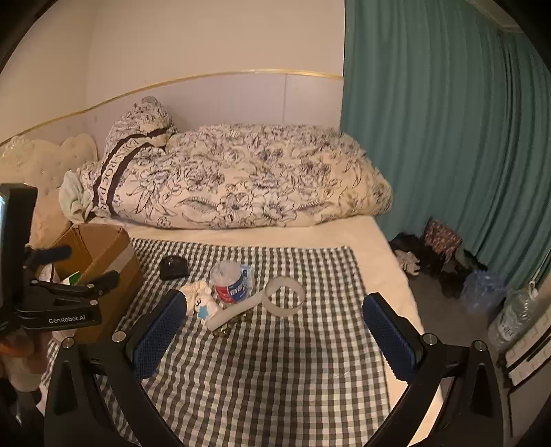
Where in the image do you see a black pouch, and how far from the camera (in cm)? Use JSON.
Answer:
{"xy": [174, 268], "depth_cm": 46.0}

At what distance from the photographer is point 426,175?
48.54 inches

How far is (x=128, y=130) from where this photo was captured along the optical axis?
72.1 cm

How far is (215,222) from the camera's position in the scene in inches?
24.28

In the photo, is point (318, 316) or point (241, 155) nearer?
point (318, 316)

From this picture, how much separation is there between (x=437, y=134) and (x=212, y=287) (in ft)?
5.31

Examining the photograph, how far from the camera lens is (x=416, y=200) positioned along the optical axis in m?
1.36

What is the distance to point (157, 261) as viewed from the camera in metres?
0.51

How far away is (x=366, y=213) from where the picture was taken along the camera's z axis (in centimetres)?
70.7

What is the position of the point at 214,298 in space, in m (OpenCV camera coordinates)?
(-0.131, 0.145, 0.429)

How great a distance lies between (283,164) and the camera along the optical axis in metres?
0.69

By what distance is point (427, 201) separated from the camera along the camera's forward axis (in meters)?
1.35

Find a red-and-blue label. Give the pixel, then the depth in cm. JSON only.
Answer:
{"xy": [232, 285], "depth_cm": 36.9}

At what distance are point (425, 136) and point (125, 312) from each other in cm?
173.9

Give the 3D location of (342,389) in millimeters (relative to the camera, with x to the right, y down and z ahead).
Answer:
(105, 249, 254)

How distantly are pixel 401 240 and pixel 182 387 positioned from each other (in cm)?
174.4

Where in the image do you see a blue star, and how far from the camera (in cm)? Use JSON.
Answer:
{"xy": [203, 312], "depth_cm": 35.6}

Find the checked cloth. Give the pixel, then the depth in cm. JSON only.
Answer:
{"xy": [276, 361], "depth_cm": 30.9}

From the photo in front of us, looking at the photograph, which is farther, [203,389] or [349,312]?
[349,312]

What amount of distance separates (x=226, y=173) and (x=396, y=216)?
1.35m

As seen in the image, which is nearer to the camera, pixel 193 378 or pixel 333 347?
pixel 193 378
